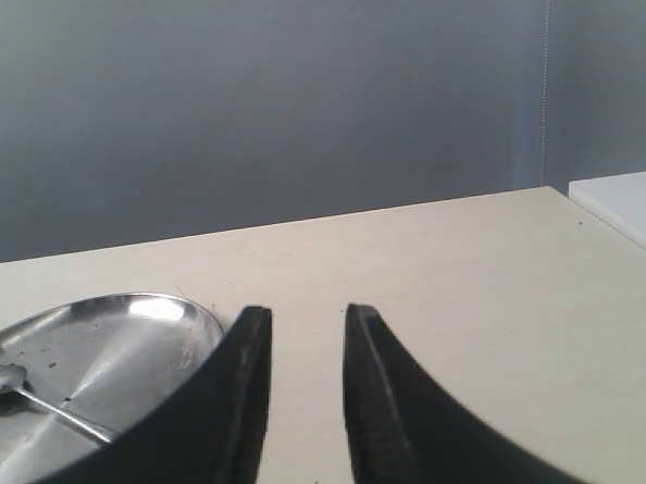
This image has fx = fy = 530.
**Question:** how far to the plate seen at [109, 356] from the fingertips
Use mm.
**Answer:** Roughly 414mm.

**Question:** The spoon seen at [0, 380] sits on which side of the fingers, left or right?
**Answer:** Left.

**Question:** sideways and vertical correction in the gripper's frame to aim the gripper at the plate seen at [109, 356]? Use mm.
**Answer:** Left by 175mm, down by 224mm.

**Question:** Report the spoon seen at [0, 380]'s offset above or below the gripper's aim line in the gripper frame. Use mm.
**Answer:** Down by 226mm.

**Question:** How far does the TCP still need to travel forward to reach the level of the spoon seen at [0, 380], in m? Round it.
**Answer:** Roughly 0.27m.

